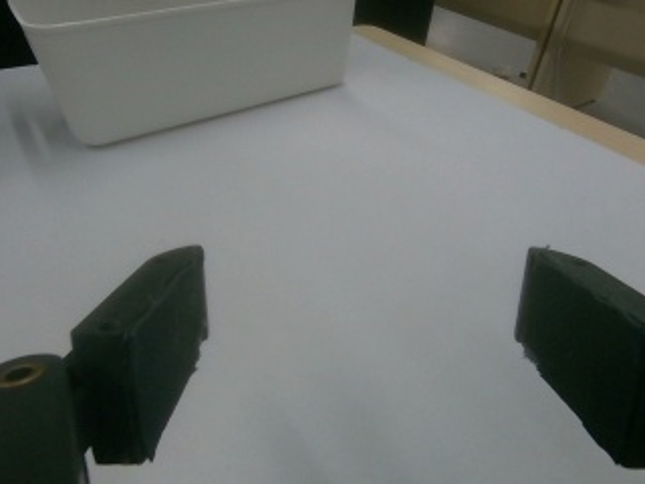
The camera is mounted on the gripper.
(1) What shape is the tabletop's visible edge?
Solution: The visible edge of the tabletop is straight.
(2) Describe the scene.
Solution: A white container sits toward the back of a pale work surface with a light tan edge. Two dark gripper fingers reach in from the left and right, with nothing between them.
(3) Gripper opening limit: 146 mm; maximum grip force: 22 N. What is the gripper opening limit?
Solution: The gripper opening limit is 146 mm.
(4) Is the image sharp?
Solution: No, the image looks somewhat soft and grainy.
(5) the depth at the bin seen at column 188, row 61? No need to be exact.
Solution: around 343 mm
